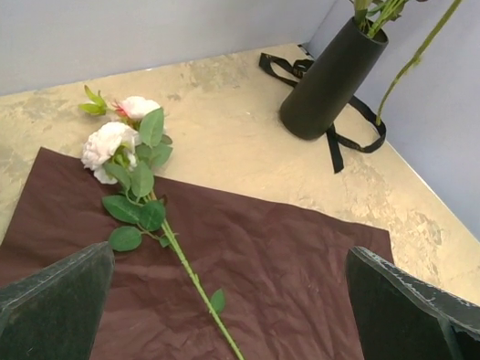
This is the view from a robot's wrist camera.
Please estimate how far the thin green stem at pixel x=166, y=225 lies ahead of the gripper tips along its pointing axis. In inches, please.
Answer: 8.3 in
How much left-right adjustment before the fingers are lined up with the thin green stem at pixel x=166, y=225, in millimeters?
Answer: 93 mm left
